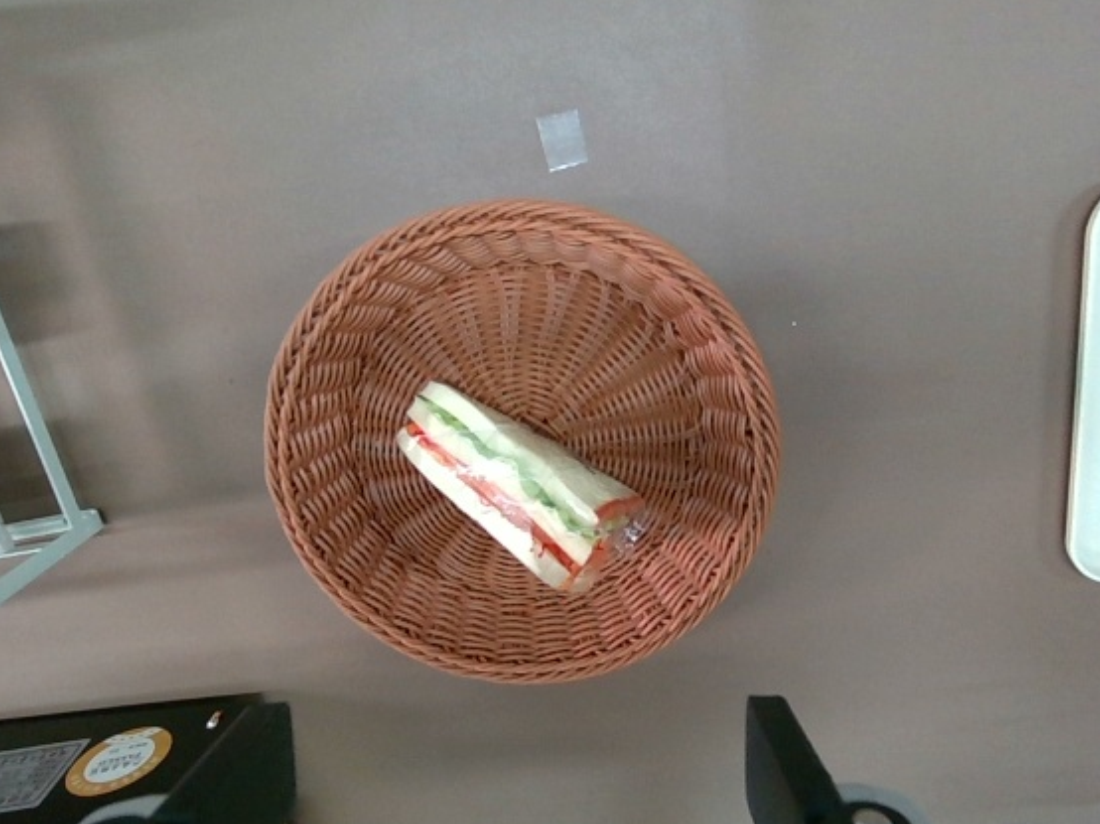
[request] In the wrist camera image, does the sandwich need to be moved right or left to be at the basket seen at x=348, y=535?
[reply] left
[request] Hey, can you tell me if the basket seen at x=348, y=535 is narrower than 0.2 m? (Y/N)
[reply] N
